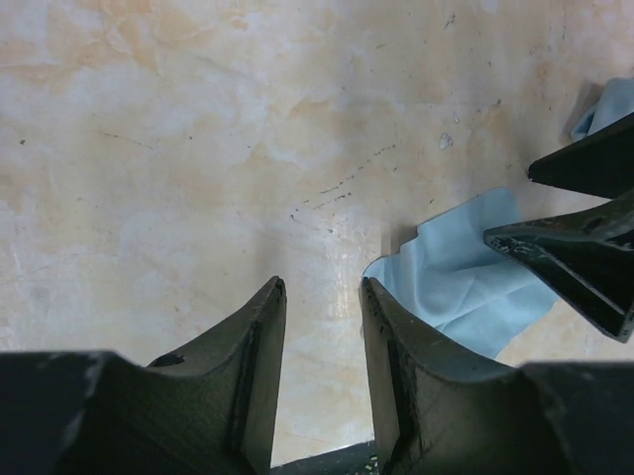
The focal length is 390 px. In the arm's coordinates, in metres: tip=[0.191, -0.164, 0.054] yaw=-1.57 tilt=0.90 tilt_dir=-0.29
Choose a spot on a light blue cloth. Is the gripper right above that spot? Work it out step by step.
Light blue cloth: at (476, 296)
Where the gripper would land: (294, 275)
Gap right in the picture ≈ 0.095 m
Gap up in the picture ≈ -0.013 m
Picture right, in the arm's axes = (cos(yaw), sin(yaw)) = (cos(-1.57), sin(-1.57)) = (0.001, -1.000)
Picture up, in the arm's axes = (-sin(yaw), cos(yaw)) = (1.000, 0.001)
Move = gap right * picture right + gap up * picture up = 0.095 * (0.001, -1.000) + (-0.013) * (1.000, 0.001) = (-0.013, -0.095) m
Target = tip + move = (0.191, -0.164) + (-0.013, -0.095) = (0.178, -0.259) m
Length of the move = sqrt((-0.013)^2 + (-0.095)^2) = 0.096 m
Lined up (within 0.02 m)? 0.096 >= 0.02, so no
